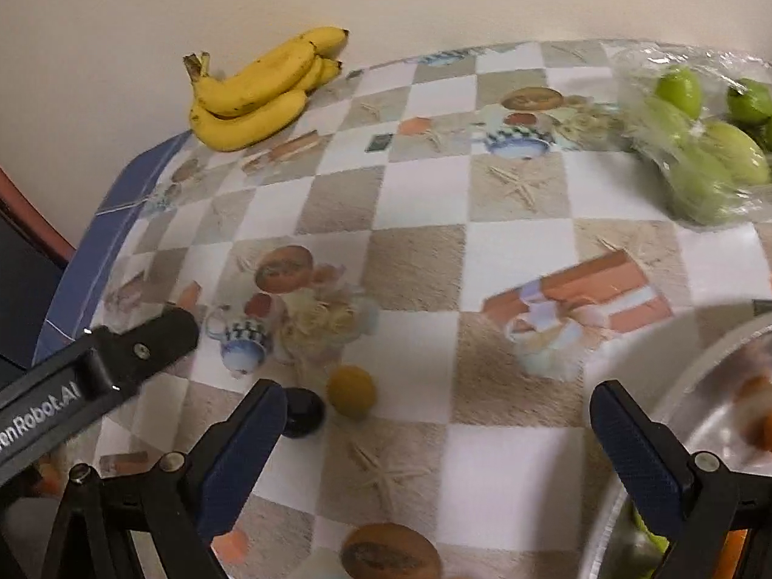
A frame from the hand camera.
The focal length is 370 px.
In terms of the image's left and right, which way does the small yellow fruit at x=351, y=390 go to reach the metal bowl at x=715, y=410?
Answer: Right
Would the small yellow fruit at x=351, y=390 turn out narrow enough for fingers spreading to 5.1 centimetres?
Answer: Yes
